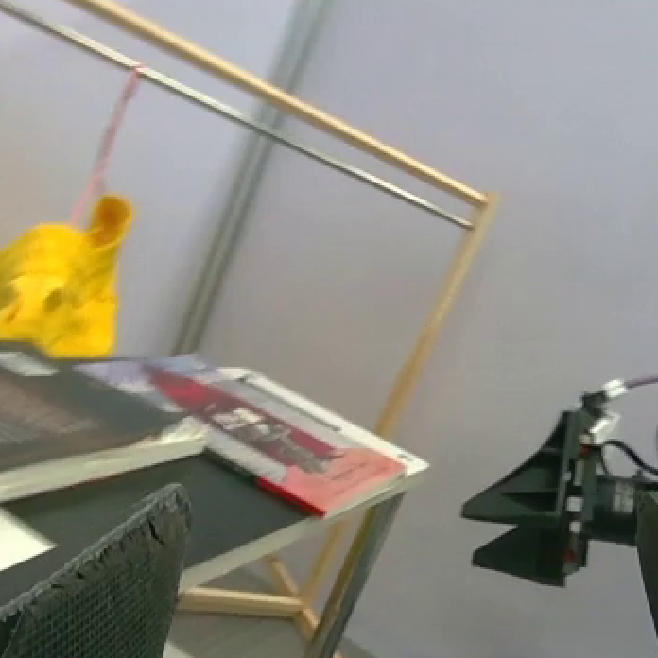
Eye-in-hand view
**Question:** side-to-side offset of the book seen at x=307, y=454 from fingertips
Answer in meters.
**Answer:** Left by 0.079 m

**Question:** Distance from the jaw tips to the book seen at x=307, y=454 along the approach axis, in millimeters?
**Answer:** 204 mm

